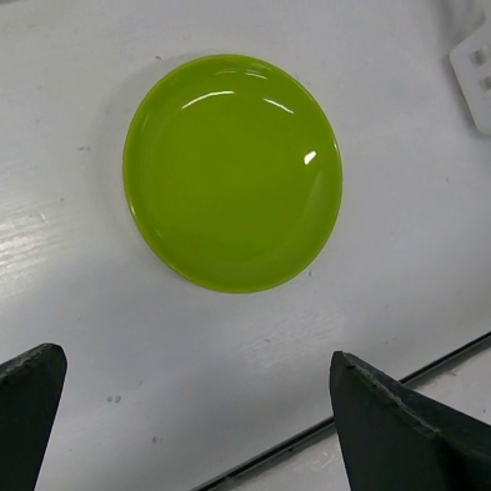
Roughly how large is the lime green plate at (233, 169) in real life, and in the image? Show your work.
Actual span ~ 15.1 cm
Edges: (232, 54), (232, 292)
Apparent span = 292 - 54 = 238 px
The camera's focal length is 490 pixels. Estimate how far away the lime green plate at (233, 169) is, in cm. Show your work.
Depth = focal length * actual span / apparent span = 490 * 15.1 / 238 = 31.1 cm
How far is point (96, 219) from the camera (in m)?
0.306
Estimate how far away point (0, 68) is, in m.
0.282
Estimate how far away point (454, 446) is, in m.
0.075
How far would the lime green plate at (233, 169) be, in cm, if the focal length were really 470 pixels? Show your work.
Depth = focal length * actual span / apparent span = 470 * 15.1 / 238 = 29.8 cm
